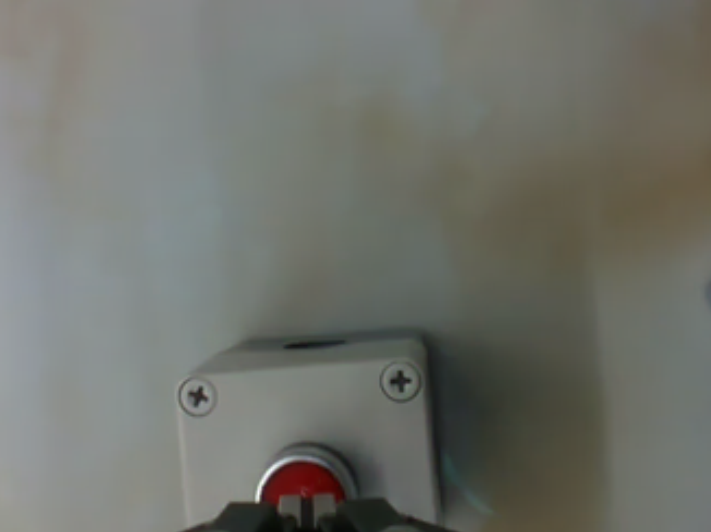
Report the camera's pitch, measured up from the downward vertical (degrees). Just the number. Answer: 6
